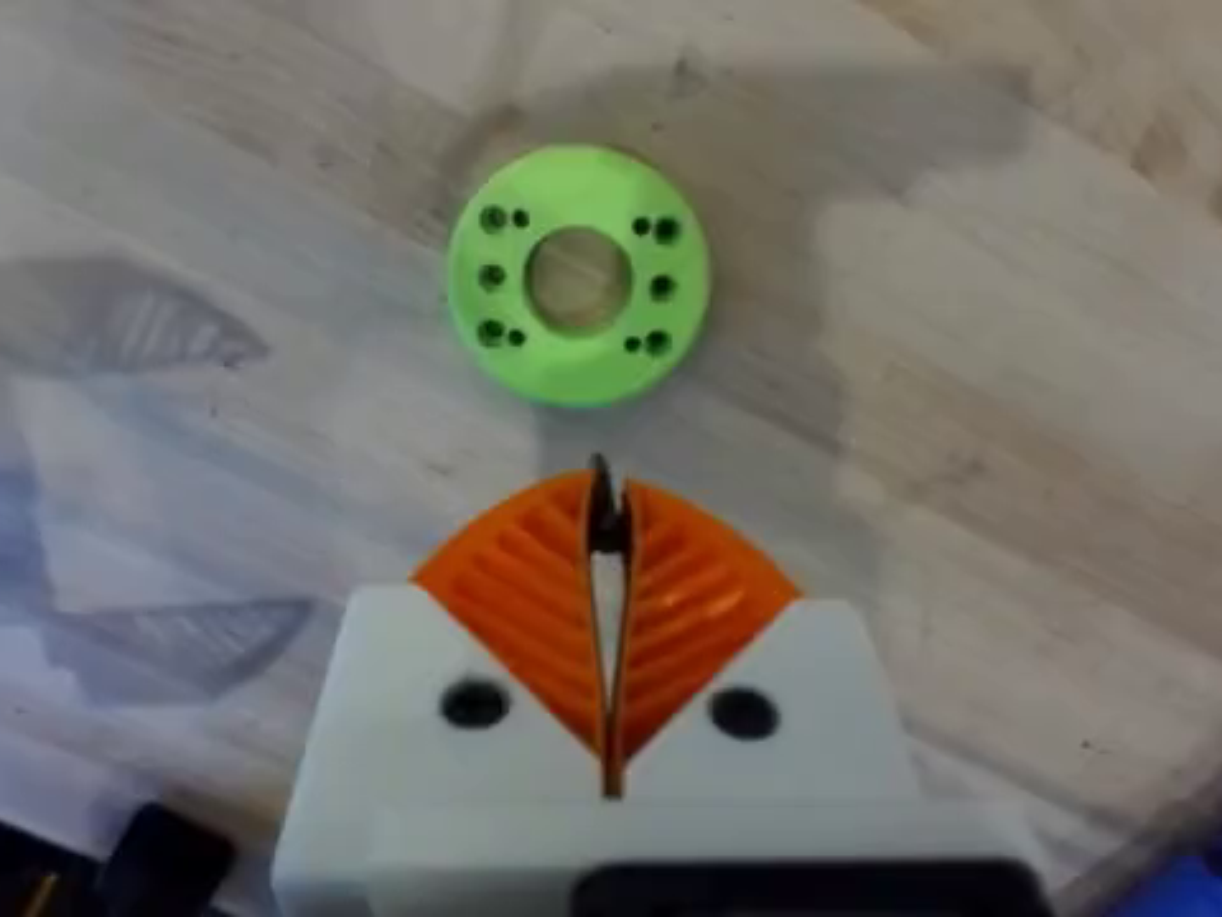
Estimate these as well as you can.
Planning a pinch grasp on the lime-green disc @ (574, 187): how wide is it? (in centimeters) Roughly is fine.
9 cm

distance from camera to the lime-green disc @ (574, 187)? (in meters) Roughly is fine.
0.31 m

